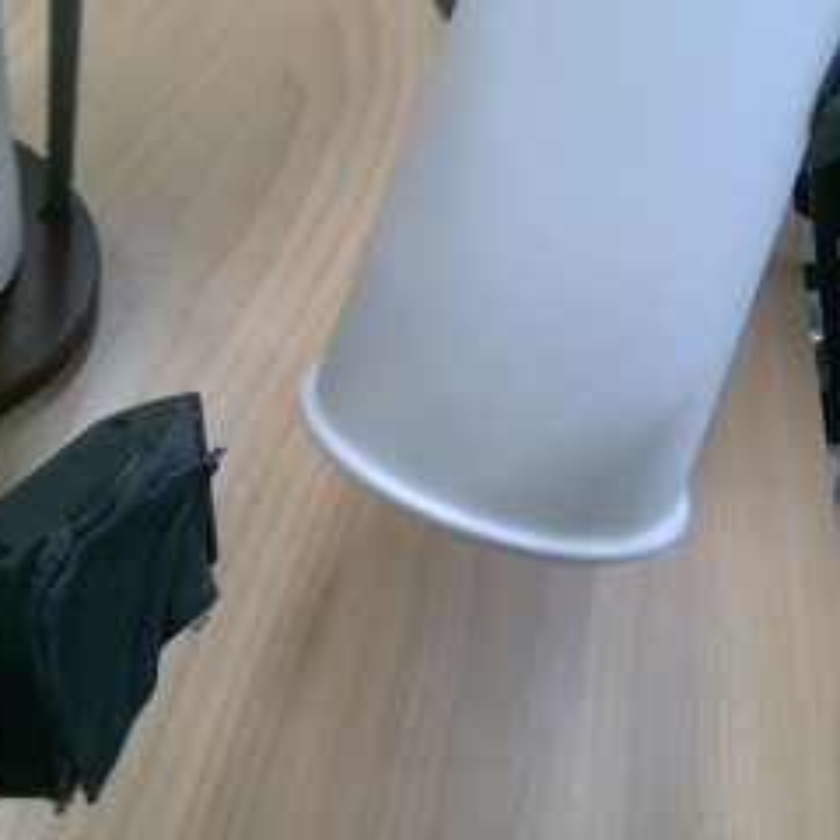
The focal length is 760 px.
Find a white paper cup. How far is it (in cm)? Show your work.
Position in the image: (509, 393)
Opposite edges: (392, 180), (751, 297)
Size in the image = √((751 − 392)² + (297 − 180)²) = 378 px
True size ≈ 5.5 cm
Distance = focal length × true size ÷ size in the image = 760 × 5.5 ÷ 378 = 11.1 cm
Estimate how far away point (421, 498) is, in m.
0.11
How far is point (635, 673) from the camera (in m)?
0.22
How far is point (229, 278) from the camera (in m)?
0.23
